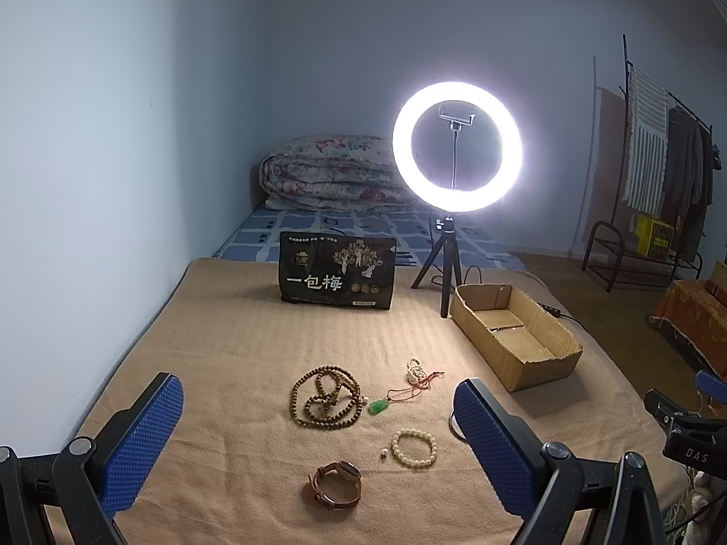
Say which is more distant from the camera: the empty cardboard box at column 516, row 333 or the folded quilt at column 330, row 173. That would be the folded quilt.
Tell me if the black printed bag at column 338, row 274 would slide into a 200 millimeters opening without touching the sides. yes
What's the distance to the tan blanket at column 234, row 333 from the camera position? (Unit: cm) 58.9 centimeters from the camera.
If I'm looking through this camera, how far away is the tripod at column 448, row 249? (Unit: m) The depth is 0.651 meters.
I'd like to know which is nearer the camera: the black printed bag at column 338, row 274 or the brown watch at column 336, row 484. Closer: the brown watch
